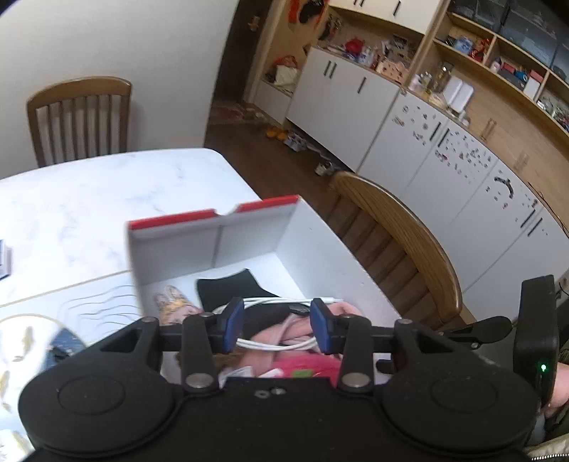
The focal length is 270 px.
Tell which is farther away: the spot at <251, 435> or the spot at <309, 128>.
The spot at <309, 128>.
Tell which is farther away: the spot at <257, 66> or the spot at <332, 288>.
The spot at <257, 66>.
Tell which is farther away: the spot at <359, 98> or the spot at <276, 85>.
The spot at <276, 85>.
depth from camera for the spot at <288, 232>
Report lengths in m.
0.36 m.
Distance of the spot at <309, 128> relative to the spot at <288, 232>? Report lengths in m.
2.22 m.
